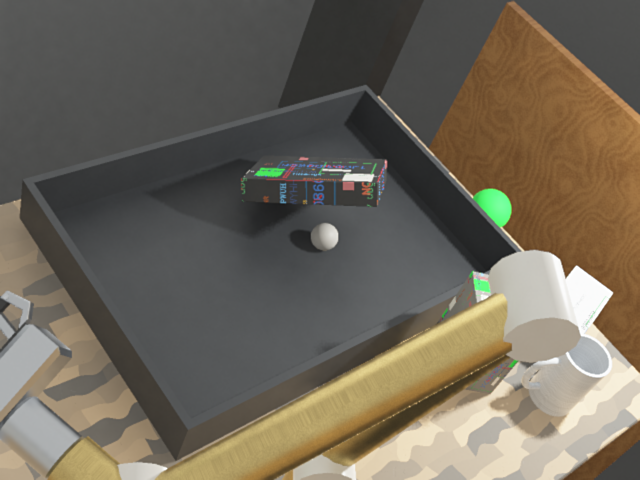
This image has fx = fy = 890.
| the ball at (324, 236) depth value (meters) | 1.3 |
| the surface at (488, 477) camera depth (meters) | 1.1 |
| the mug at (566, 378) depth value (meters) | 1.2 |
